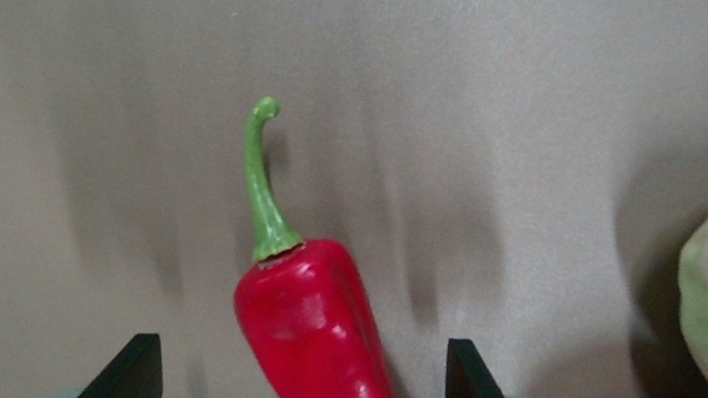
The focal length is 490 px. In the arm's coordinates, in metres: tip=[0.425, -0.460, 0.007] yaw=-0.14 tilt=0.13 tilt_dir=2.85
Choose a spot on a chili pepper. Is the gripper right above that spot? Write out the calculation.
Chili pepper: pixel (313, 359)
Going straight down, the gripper lands at: (305, 366)
Offset right in the picture ~ 0.007 m
Offset up in the picture ~ 0.013 m
Picture right, in the arm's axes = (cos(yaw), sin(yaw)) = (cos(-0.14), sin(-0.14)) = (0.990, -0.140)
Picture up, in the arm's axes = (-sin(yaw), cos(yaw)) = (0.140, 0.990)
Move = offset right * picture right + offset up * picture up = 0.007 * (0.990, -0.140) + 0.013 * (0.140, 0.990) = (0.009, 0.012) m
Target = tip + move = (0.425, -0.460) + (0.009, 0.012) = (0.434, -0.448) m
Length of the move = sqrt(0.009**2 + 0.012**2) = 0.015 m
Lined up (within 0.02 m)? 0.015 < 0.02, so yes
